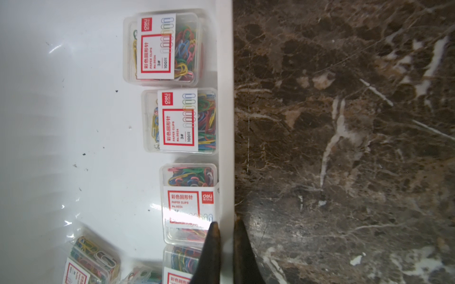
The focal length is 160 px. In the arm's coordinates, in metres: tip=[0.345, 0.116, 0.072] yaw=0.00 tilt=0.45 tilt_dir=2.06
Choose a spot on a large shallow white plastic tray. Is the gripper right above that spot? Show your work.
Large shallow white plastic tray: at (74, 110)
Spot straight below the gripper: (241, 192)
Error right in the picture ≈ -0.167 m
Error up in the picture ≈ 0.074 m
Picture right, in the arm's axes = (cos(yaw), sin(yaw)) = (cos(0.00), sin(0.00)) = (1.000, 0.000)
Picture up, in the arm's axes = (-sin(yaw), cos(yaw)) = (0.000, 1.000)
Move = error right * picture right + error up * picture up = -0.167 * (1.000, 0.000) + 0.074 * (0.000, 1.000) = (-0.167, 0.074) m
New position = tip + move = (0.345, 0.116) + (-0.167, 0.074) = (0.178, 0.190) m
Length of the move = sqrt((-0.167)^2 + 0.074^2) = 0.183 m
Lined up (within 0.02 m)? 0.183 >= 0.02, so no
